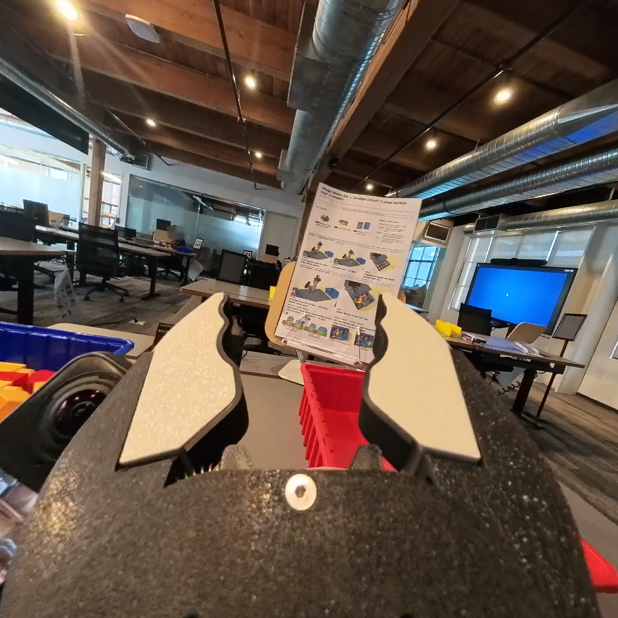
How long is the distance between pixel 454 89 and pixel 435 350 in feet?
14.08

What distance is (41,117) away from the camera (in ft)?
14.71

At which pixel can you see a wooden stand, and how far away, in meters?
(279, 307), 0.713 meters

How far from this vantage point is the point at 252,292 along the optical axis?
2.31 meters

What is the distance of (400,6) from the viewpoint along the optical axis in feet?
4.87

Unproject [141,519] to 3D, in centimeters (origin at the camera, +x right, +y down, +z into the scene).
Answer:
(-3.0, 3.8, 4.6)

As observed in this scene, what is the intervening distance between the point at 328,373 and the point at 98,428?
1.828 ft

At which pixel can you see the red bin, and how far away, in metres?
[331, 391], 0.610 metres

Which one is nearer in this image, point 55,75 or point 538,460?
point 538,460

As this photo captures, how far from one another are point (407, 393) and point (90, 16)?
5.37m

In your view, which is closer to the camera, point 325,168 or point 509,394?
point 509,394

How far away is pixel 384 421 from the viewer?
0.07 meters

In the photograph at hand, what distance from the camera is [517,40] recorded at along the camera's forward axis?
2.08m

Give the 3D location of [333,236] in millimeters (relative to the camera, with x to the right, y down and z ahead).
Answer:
(68, -200, 711)

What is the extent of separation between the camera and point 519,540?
0.05 meters

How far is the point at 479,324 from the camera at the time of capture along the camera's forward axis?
10.243ft

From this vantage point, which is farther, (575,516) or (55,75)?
(55,75)

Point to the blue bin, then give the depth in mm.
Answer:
(60, 344), 481 mm

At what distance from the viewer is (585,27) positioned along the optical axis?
195.8 centimetres

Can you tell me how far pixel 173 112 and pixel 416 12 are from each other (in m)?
4.49
